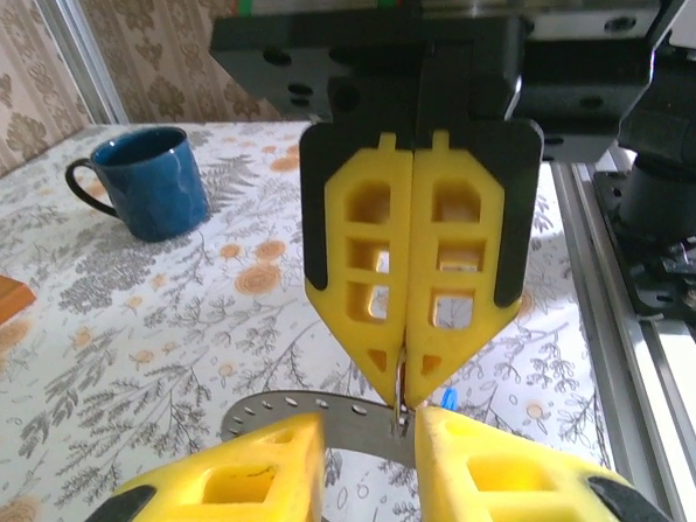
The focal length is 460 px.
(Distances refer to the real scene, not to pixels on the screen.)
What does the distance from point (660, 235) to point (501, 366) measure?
0.578 feet

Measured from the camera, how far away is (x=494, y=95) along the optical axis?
90 millimetres

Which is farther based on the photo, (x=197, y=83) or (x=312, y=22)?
(x=197, y=83)

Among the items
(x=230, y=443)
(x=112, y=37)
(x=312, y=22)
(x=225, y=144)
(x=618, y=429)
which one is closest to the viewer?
(x=230, y=443)

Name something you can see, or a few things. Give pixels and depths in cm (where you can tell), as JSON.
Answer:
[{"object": "blue key", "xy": [449, 396]}, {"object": "metal rail", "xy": [638, 370], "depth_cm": 27.7}, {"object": "keyring", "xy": [275, 409]}]

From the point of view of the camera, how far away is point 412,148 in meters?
0.10

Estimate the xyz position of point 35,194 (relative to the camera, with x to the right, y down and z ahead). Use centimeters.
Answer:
(-38.9, -8.3, 57.3)

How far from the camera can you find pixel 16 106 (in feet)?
2.17

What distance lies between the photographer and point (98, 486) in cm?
25.9

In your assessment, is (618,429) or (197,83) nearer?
(618,429)

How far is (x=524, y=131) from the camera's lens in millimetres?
89

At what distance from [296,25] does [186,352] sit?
282 mm

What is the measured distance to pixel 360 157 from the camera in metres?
0.10

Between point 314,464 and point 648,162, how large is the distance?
35.4cm

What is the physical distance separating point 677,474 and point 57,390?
38.4 cm

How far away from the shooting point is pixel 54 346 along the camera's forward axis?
1.163ft

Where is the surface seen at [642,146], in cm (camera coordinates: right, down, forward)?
(20.7, -8.0, 31.1)

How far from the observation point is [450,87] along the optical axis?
9.2 cm
